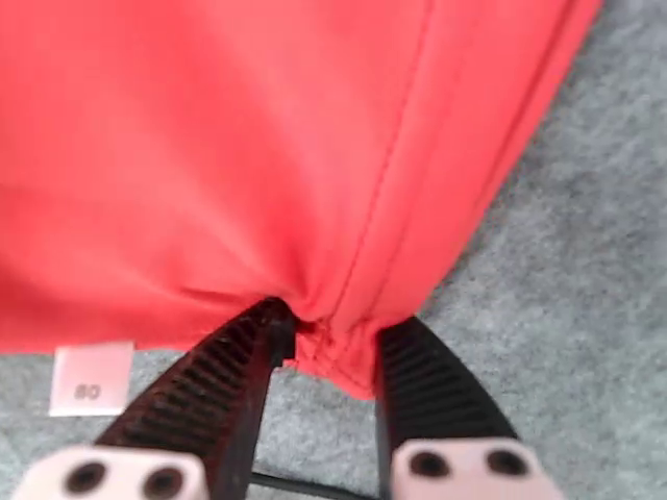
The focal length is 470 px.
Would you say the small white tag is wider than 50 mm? no
